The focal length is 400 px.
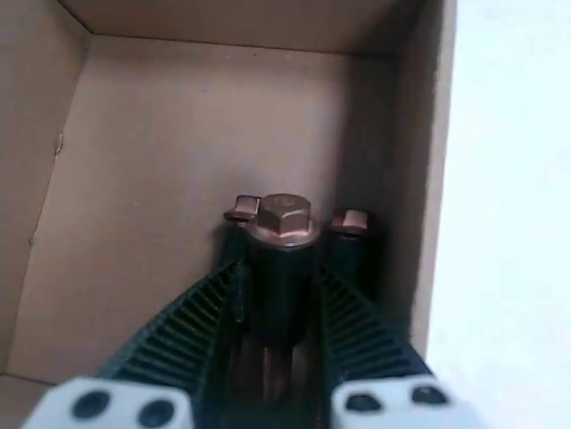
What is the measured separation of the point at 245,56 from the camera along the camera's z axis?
0.177 m

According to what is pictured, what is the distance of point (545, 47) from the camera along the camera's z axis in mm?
164

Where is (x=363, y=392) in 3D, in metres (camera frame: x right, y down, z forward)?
(0.013, 0.034, 0.077)

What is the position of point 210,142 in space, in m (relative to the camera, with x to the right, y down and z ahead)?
(-0.036, -0.031, 0.171)

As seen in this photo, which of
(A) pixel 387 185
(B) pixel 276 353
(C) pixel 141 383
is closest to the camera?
(C) pixel 141 383

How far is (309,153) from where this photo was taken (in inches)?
6.48

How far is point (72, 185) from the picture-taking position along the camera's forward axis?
0.570 feet

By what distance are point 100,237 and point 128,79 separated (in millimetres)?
71

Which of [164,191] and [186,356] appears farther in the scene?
[164,191]

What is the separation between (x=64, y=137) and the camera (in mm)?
179

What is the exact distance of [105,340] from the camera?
0.520ft

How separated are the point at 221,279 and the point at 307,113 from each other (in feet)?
0.271

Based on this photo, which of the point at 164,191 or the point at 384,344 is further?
the point at 164,191

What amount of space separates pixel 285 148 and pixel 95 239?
3.46 inches

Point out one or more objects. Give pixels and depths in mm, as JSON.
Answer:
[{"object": "cardboard box", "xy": [160, 135], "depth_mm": 174}]

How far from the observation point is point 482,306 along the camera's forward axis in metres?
0.147

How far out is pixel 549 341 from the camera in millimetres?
142

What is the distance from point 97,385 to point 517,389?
13.5 centimetres
